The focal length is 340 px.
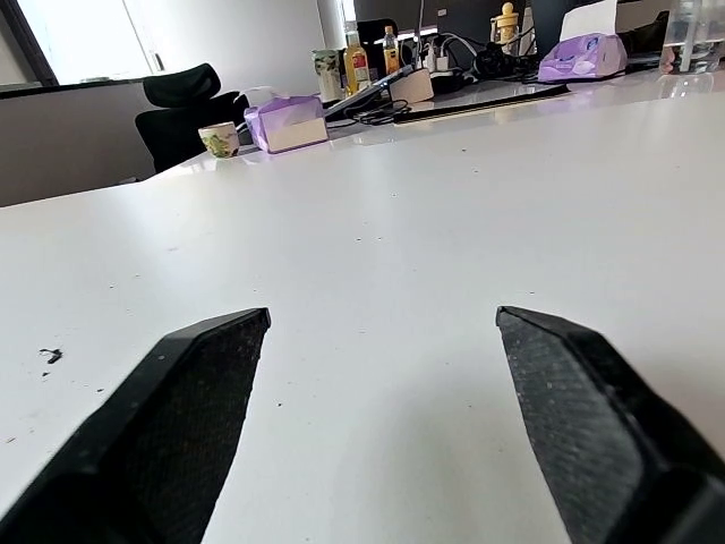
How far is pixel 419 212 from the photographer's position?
23.1cm

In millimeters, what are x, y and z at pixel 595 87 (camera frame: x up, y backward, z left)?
(328, -548, -358)

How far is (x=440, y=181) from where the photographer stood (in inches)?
10.84

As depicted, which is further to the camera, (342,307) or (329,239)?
(329,239)

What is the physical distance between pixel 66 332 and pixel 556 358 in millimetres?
225

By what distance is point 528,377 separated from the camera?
0.080m

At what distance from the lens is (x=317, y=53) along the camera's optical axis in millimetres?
1064

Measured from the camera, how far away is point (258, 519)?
0.084 metres

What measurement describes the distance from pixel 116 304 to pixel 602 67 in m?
0.760

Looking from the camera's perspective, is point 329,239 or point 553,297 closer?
point 553,297

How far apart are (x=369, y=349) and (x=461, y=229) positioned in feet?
0.343

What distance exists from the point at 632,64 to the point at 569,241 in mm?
743

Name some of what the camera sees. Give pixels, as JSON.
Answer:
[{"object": "black office chair", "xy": [180, 95]}]

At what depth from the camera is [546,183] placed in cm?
23.5

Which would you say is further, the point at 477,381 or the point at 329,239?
the point at 329,239

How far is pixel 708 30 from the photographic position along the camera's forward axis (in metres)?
0.476

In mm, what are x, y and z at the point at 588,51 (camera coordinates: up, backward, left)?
(407, -576, -365)

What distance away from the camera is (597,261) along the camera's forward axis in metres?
0.152
